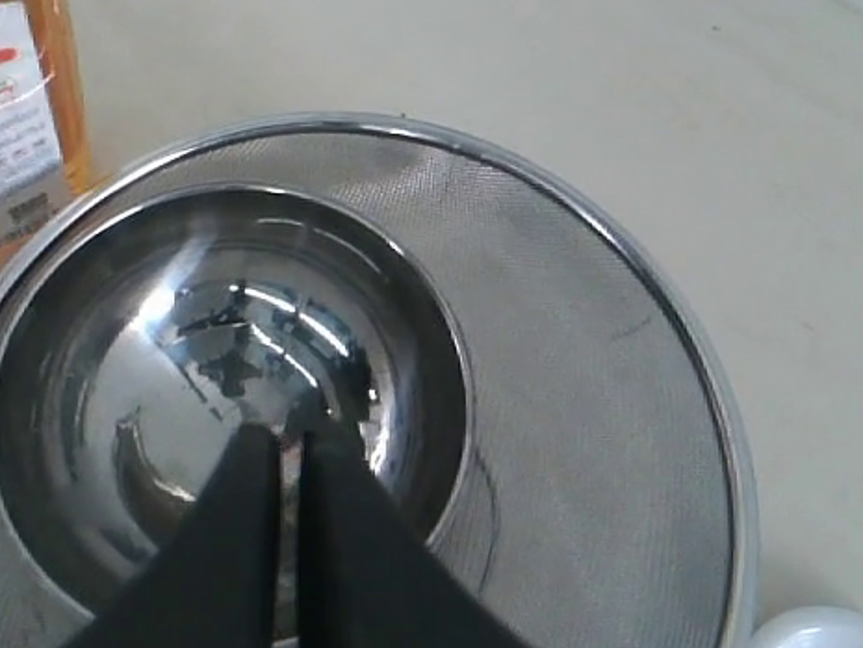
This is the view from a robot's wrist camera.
> Do we move right or left to line up with the smaller shiny steel bowl at pixel [219, 309]?
Left
> How far must I push the gripper forward so the fingertips line up with the smaller shiny steel bowl at pixel [219, 309], in centimeters?
About 16.4 centimeters
